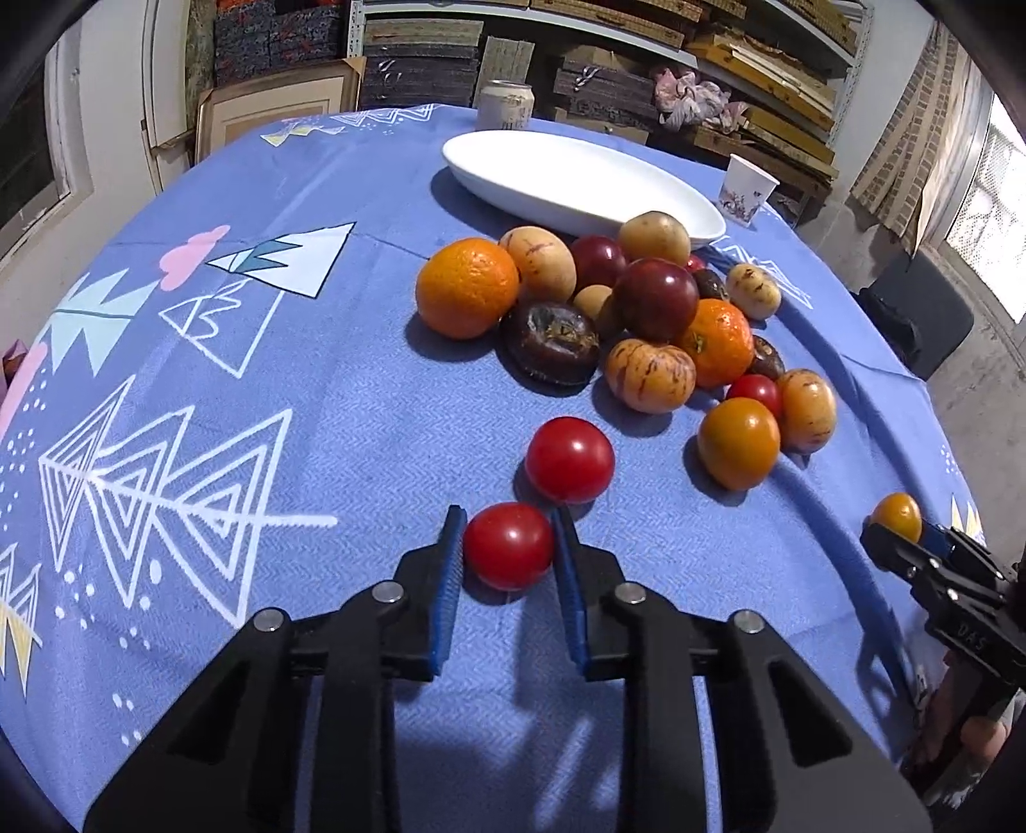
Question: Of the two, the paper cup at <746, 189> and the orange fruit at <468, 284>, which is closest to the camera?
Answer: The orange fruit.

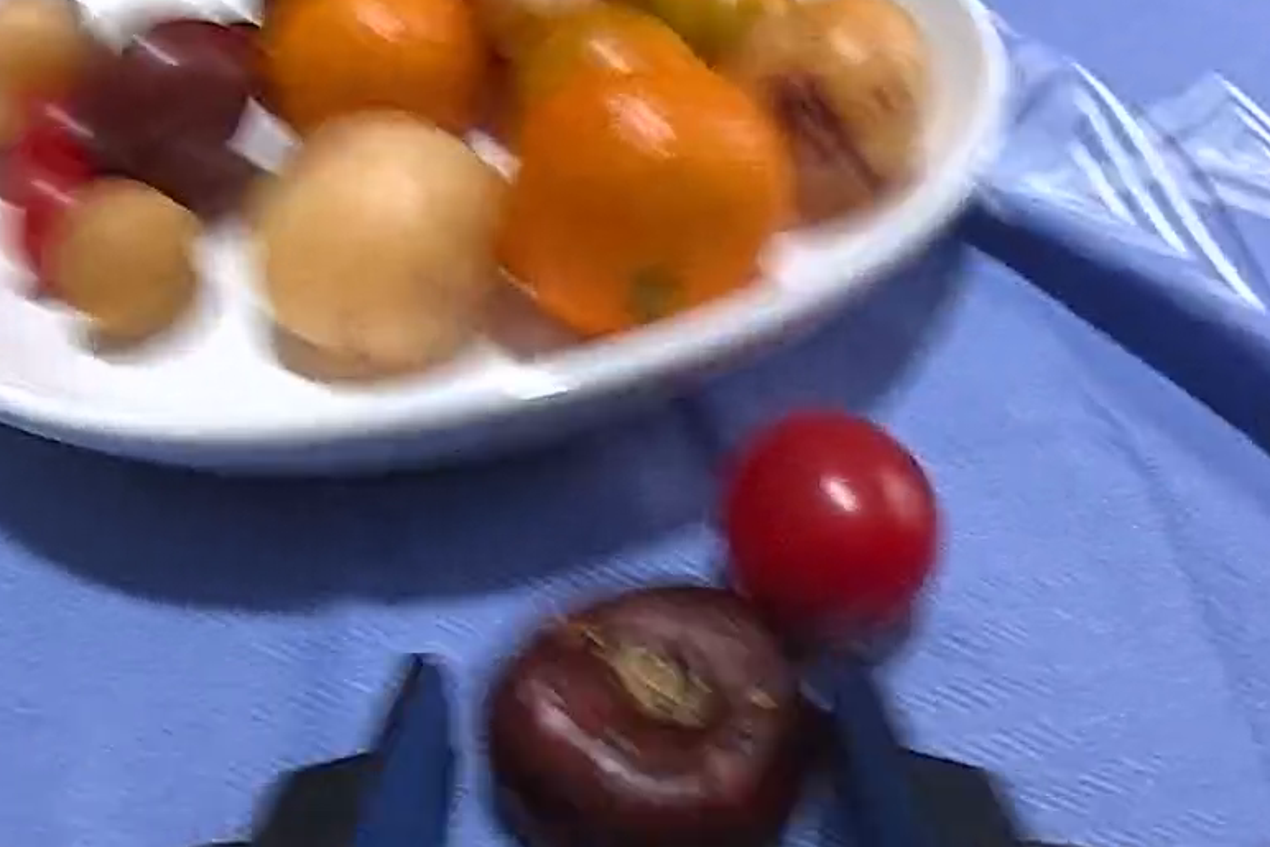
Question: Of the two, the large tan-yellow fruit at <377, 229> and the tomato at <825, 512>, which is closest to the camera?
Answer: The tomato.

